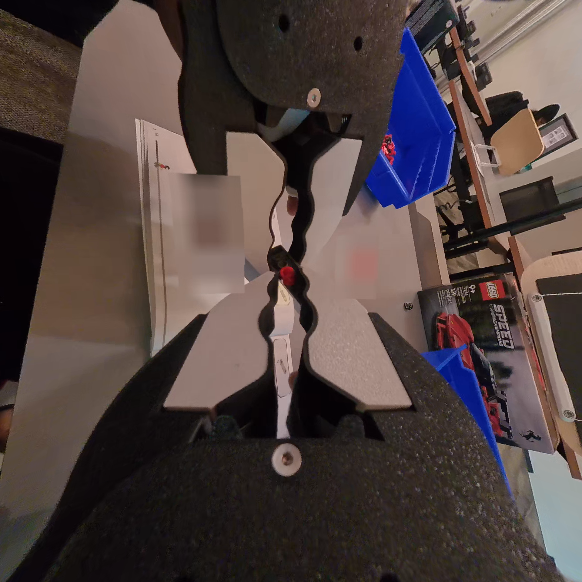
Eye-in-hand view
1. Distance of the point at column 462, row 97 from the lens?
181 centimetres.
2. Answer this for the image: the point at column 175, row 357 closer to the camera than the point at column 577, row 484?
Yes.
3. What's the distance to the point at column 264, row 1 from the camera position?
7 centimetres.
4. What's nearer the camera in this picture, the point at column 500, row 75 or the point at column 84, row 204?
The point at column 84, row 204.
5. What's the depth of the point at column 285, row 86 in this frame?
9 centimetres.
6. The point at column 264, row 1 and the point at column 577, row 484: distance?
498 centimetres.
